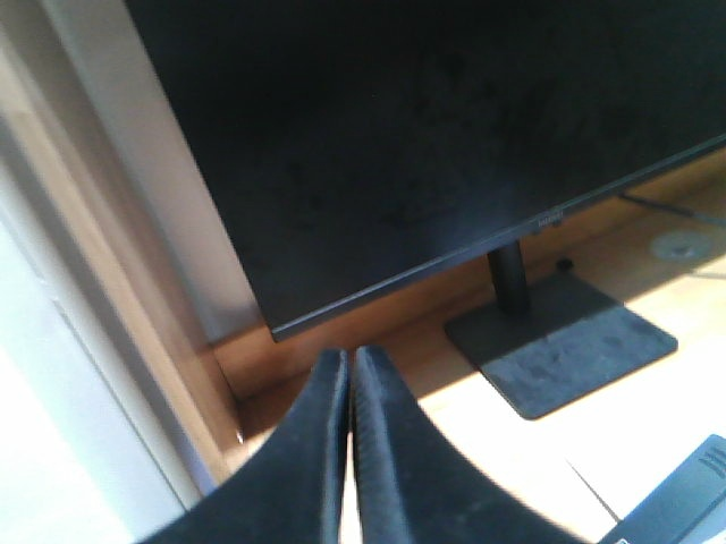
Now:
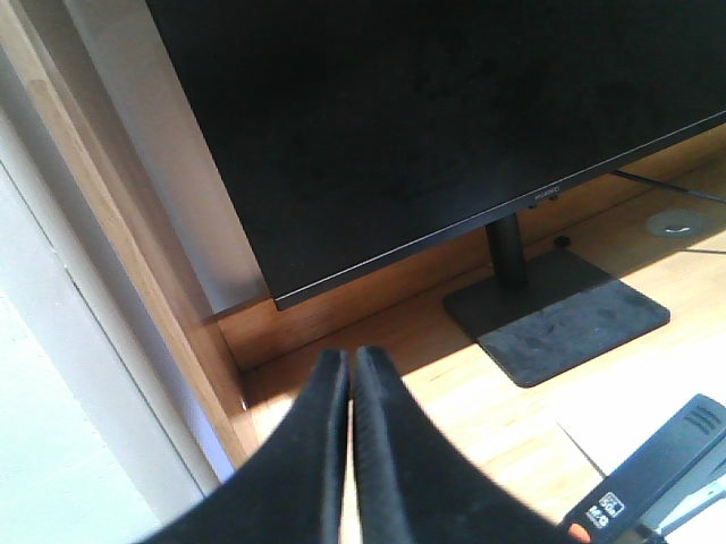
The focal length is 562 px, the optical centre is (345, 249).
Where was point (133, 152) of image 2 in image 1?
[127, 179]
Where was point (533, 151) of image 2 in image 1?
[535, 176]
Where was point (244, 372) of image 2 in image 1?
[240, 401]
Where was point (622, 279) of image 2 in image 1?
[627, 305]
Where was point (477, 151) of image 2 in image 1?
[477, 177]
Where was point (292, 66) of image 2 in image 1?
[288, 93]
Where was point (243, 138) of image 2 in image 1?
[238, 167]
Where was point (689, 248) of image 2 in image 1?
[695, 273]
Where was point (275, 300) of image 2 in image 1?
[271, 331]
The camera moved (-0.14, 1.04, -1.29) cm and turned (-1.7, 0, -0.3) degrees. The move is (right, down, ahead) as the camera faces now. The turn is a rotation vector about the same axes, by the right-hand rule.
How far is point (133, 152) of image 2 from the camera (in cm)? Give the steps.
In image 1: (127, 179)
Lens distortion: small
Corrected for the turn = (127, 179) rotated by (1.7, 0, 0.3) degrees = (127, 161)
Shift in y = 161 - 152 = 9 px, too small to triangulate
Depth by eye ~ 54.7 cm
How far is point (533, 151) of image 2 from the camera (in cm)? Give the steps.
In image 1: (535, 176)
Lens distortion: small
Corrected for the turn = (535, 176) rotated by (1.7, 0, 0.3) degrees = (536, 160)
Shift in y = 160 - 151 = 9 px, too small to triangulate
Depth by eye ~ 49.3 cm
